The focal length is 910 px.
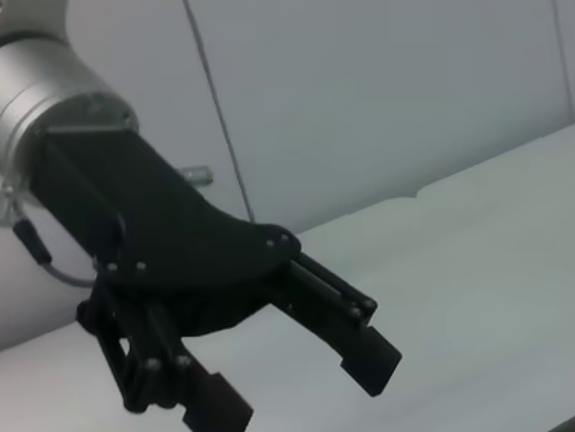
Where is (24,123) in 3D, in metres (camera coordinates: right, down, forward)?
(-0.105, -0.037, 0.380)

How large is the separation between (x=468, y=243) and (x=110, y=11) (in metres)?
0.363

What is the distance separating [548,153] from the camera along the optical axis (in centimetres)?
90.3

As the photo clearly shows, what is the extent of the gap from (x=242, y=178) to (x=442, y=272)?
0.243 meters

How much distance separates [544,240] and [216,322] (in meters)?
0.428

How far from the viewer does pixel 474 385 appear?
0.548 meters

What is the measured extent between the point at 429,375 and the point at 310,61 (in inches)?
15.28

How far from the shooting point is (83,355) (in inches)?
29.35

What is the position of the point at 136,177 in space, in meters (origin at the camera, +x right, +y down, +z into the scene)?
(-0.059, -0.015, 0.366)

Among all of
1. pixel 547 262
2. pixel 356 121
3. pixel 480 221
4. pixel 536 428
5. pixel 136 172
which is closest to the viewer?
pixel 136 172

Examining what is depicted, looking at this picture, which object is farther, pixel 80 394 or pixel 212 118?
pixel 212 118

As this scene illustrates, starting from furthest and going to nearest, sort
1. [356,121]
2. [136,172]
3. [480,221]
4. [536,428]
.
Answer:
[356,121]
[480,221]
[536,428]
[136,172]

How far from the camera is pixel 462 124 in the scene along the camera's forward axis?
36.78 inches

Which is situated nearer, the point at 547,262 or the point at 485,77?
the point at 547,262

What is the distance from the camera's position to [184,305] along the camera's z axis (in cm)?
34.5

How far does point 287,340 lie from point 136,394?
35.8cm

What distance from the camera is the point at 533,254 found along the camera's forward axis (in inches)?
27.48

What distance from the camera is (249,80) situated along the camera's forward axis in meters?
0.850

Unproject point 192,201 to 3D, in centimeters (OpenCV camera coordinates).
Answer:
(-3.7, -0.6, 36.3)

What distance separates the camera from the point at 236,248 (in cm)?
35.3

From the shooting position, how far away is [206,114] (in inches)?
33.26

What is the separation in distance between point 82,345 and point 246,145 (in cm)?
23.6

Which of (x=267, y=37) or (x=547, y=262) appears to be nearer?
(x=547, y=262)
